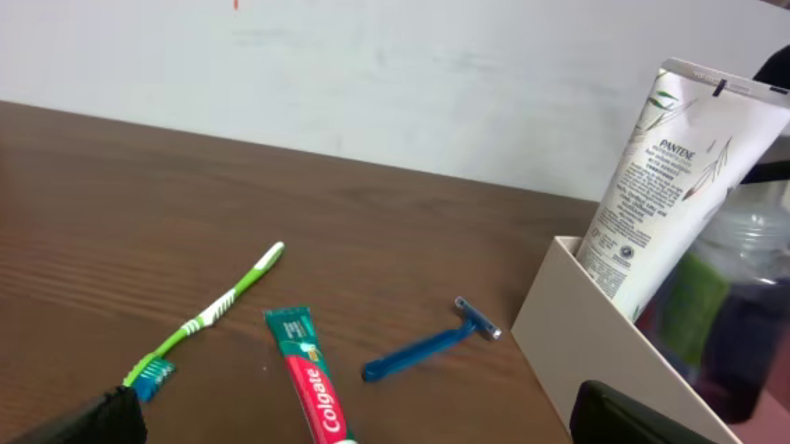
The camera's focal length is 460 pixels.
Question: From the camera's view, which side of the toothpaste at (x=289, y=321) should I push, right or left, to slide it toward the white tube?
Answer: left

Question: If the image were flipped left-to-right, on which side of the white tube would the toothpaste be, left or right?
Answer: right

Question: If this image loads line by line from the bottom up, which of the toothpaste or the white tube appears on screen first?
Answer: the toothpaste

